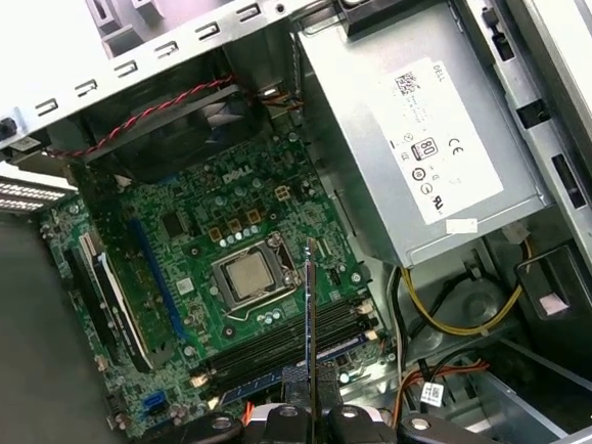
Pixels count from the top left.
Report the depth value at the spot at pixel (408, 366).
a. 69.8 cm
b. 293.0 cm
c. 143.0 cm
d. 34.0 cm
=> d
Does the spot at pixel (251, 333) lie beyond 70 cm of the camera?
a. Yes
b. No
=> b
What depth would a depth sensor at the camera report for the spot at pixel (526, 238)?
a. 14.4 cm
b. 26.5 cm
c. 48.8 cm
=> b
